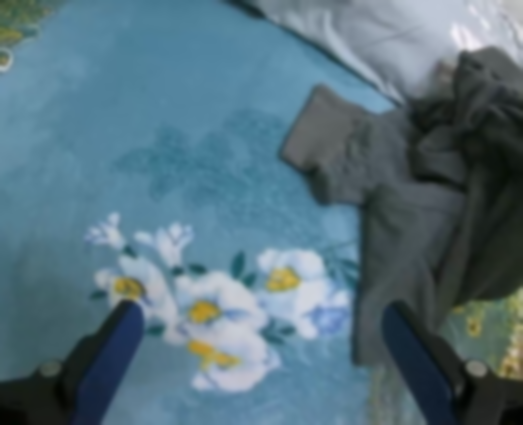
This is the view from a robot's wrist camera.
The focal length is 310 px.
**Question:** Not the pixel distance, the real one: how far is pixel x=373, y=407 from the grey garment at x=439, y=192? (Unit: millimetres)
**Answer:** 238

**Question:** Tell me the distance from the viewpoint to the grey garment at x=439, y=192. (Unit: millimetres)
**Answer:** 300

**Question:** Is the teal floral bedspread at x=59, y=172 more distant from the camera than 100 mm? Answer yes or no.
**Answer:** yes

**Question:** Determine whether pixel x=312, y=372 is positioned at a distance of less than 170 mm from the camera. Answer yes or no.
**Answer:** no

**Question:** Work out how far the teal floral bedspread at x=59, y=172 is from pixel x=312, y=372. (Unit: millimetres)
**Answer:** 278

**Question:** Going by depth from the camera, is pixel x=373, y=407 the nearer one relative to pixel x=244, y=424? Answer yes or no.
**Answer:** no

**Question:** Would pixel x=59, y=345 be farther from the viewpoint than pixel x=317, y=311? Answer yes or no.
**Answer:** no

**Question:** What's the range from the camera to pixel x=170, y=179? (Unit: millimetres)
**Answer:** 248

